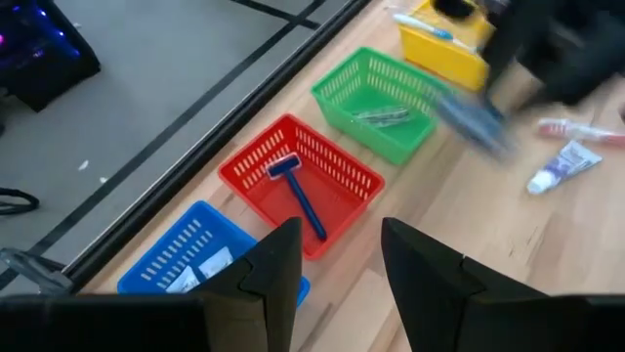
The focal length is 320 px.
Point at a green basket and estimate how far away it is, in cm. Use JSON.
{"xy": [374, 82], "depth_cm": 45.3}
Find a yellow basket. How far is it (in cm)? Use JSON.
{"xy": [459, 65], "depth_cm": 42.3}
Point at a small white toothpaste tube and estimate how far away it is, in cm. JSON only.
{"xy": [576, 159], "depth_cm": 35.7}
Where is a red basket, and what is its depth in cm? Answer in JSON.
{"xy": [342, 185], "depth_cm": 37.9}
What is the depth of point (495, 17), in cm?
20.1
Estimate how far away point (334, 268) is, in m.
0.336
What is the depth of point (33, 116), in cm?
185.2
